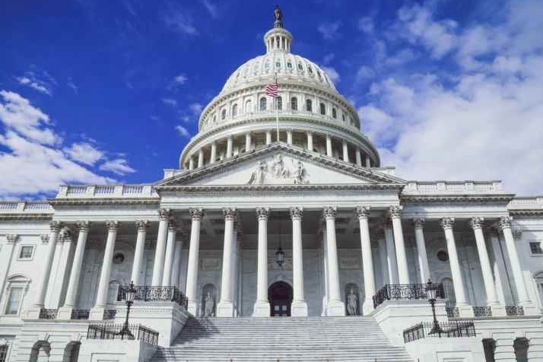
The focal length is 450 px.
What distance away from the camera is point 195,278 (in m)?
34.8

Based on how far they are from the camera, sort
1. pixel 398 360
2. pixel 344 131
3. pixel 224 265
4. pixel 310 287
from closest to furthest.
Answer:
pixel 398 360, pixel 224 265, pixel 310 287, pixel 344 131

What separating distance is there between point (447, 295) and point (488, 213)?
840 cm

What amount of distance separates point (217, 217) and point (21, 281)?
1945cm

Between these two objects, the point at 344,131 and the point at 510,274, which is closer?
the point at 510,274

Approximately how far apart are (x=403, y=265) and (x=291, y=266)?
478 inches

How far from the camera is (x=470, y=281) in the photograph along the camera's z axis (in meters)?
41.0

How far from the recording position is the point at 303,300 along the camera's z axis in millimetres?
33149

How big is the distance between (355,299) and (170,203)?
18.9 m

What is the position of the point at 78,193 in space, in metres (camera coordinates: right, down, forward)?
(-17.63, 1.15, 40.89)

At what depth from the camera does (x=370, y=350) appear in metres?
24.3

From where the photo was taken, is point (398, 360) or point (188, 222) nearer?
point (398, 360)

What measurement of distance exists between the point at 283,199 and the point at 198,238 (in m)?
7.60

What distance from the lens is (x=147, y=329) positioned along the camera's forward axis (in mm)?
23814

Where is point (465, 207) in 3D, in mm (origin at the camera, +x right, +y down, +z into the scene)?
(17100, 2308, 39173)

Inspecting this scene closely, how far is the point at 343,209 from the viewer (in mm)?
36917

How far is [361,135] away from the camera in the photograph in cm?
6316

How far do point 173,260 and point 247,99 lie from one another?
1310 inches

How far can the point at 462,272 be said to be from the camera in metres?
41.3

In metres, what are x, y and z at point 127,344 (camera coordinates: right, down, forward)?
(-6.56, 7.46, 20.29)

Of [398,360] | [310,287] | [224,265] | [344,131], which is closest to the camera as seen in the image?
[398,360]

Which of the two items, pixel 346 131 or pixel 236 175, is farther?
pixel 346 131

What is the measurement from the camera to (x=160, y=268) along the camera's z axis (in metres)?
35.4
